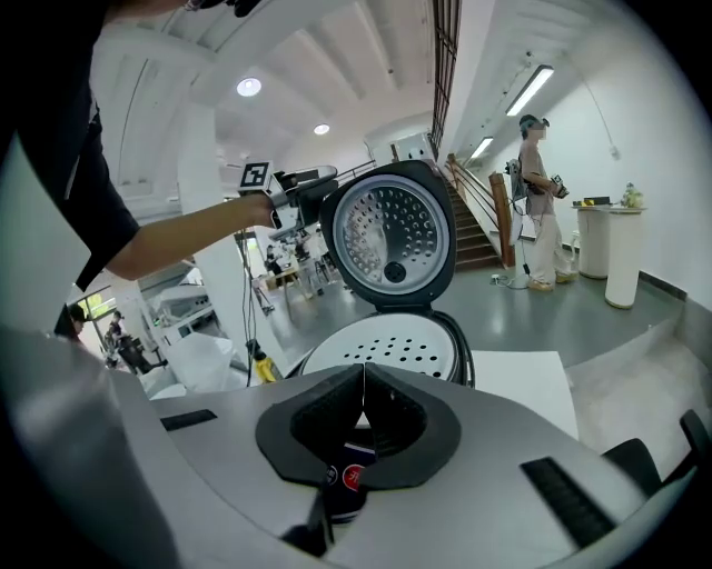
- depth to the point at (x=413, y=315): 31.4 cm.
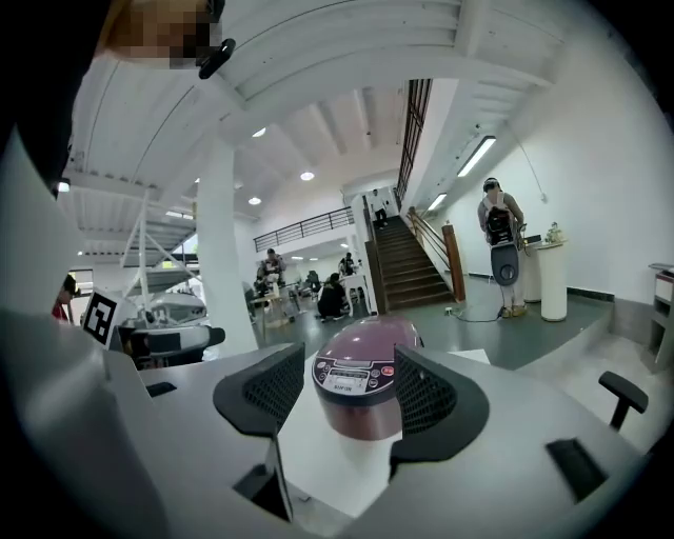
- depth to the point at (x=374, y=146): 627.2 cm.
